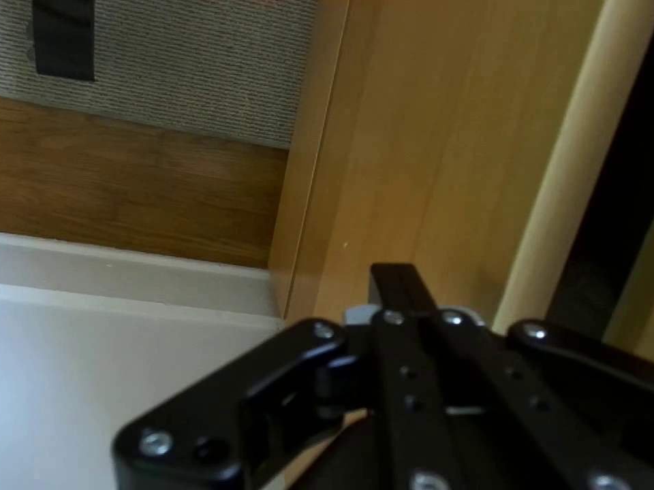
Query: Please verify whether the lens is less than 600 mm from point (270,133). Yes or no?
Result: no
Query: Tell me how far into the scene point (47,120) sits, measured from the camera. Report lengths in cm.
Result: roughly 70.5 cm
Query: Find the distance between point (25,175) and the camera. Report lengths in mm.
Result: roughly 722 mm
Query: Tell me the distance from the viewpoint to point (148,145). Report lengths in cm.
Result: roughly 74.7 cm
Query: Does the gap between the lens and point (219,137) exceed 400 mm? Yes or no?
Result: yes
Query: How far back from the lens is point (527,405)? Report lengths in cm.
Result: roughly 9.0 cm
